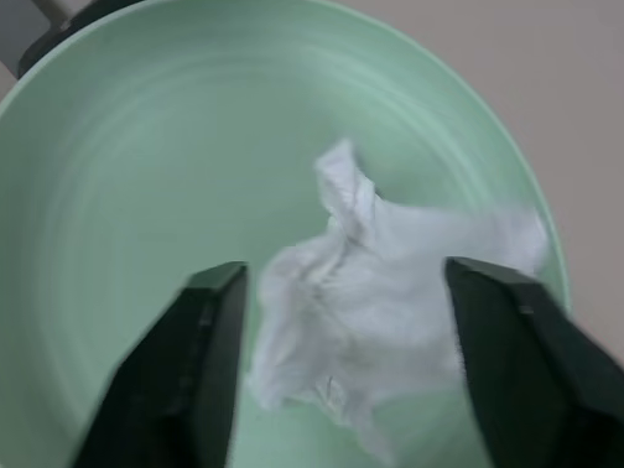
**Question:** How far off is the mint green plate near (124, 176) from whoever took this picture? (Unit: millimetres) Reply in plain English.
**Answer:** Looks like 163 mm.

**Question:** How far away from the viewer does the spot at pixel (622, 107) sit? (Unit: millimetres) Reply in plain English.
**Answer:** It's 280 mm away.

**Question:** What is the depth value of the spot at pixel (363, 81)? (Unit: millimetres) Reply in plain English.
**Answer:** Looks like 204 mm.

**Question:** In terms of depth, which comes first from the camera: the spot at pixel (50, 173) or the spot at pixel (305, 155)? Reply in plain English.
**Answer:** Pretty sure it's the spot at pixel (50, 173).

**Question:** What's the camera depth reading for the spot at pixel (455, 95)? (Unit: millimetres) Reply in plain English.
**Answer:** Approximately 209 mm.

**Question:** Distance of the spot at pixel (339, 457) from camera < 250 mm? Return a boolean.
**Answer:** True

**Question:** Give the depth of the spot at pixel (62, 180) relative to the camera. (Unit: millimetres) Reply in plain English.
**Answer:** About 154 mm.

